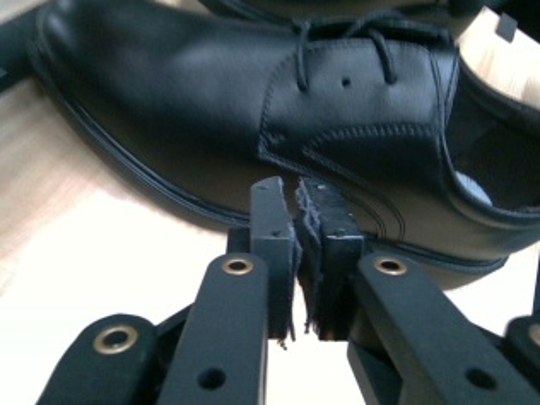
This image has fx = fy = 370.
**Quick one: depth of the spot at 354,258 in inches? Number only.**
3.2

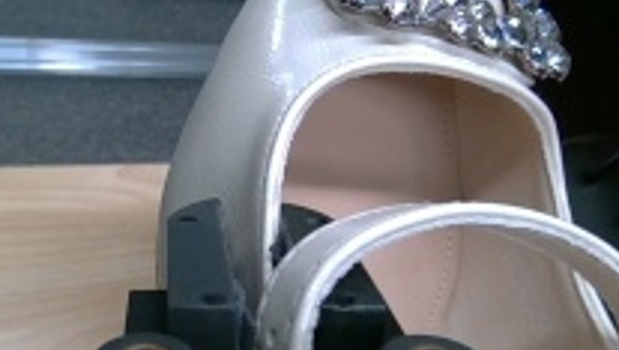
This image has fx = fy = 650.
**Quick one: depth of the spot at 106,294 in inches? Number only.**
14.9

